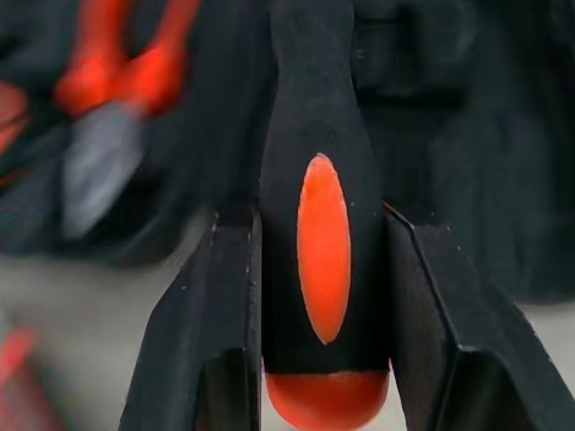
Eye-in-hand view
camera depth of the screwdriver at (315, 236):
7.8 cm.
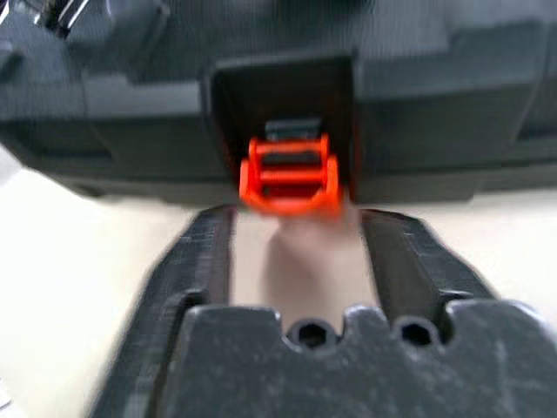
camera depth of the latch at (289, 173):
10.0 cm.
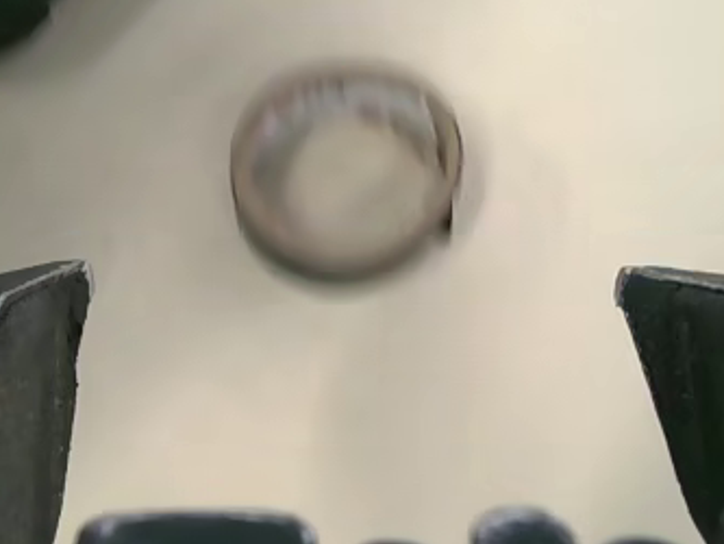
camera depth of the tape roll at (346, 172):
20.4 cm.
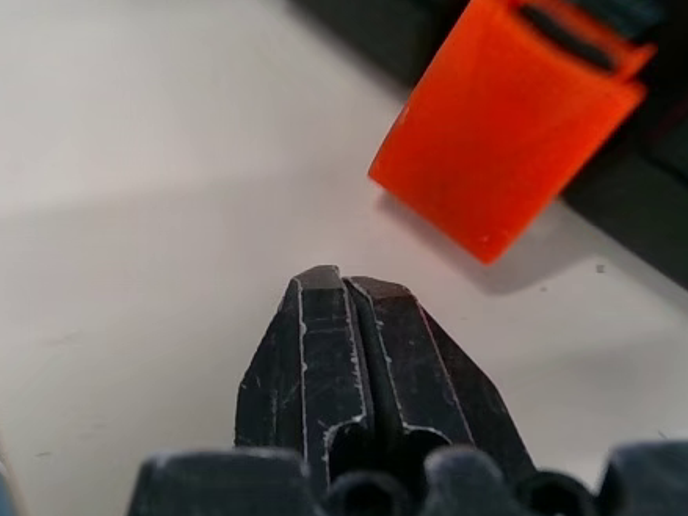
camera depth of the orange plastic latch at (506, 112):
9.6 cm.
